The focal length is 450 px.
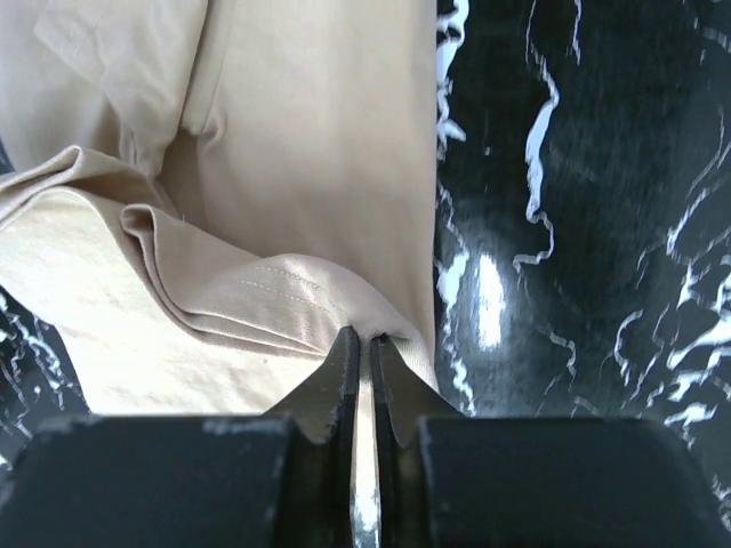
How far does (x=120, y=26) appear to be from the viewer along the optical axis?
0.620 ft

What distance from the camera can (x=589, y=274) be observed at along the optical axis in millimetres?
200

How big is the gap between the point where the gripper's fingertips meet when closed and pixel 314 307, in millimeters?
20

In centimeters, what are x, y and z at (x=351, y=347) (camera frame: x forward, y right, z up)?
(12.1, -0.5, -1.9)

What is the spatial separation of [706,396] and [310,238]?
20.3 cm

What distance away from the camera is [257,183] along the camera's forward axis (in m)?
0.20

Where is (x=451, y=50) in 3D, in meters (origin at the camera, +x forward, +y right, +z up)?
(0.174, 0.032, 0.090)

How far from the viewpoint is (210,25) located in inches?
7.19

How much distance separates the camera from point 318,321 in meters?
0.15

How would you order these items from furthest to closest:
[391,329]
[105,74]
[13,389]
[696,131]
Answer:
1. [13,389]
2. [105,74]
3. [696,131]
4. [391,329]

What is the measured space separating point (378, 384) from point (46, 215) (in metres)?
0.14

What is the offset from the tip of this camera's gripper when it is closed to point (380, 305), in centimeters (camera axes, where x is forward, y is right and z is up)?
(-0.3, 0.5, 1.1)

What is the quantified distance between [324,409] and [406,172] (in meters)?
0.13

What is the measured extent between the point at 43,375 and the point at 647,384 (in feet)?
1.28

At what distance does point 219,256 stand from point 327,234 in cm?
4.6

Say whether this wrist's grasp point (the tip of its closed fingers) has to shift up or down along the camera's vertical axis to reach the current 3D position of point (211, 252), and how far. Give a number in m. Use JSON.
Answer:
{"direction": "up", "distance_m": 0.030}

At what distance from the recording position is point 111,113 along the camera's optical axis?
19.2cm

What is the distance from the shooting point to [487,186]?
0.19m

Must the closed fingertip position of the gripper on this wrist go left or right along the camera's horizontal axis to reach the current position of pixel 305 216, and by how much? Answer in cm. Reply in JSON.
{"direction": "left", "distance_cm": 2.7}

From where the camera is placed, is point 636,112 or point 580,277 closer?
point 636,112

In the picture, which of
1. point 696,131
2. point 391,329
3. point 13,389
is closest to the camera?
point 391,329

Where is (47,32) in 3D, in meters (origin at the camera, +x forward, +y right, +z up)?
(0.197, -0.144, 0.110)

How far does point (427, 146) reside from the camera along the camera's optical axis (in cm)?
18.8

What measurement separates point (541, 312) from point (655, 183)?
0.07m

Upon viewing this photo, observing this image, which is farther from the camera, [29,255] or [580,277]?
[580,277]

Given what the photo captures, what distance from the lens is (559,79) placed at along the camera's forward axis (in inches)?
6.71

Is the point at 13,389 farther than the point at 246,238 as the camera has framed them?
Yes
